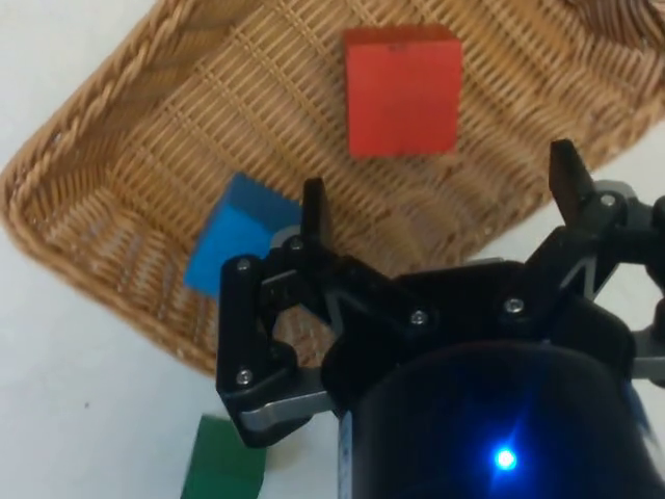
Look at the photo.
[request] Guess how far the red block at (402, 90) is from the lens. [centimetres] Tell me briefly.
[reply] Maybe 27 cm.
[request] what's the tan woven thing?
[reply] a wicker basket
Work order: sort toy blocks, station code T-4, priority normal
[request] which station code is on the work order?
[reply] The station code is T-4.
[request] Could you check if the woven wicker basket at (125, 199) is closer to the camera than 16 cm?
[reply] Nope
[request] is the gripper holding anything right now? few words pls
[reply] nothing, fingers are open
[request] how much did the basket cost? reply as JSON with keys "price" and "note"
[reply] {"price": null, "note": "can't tell the price from a photo"}
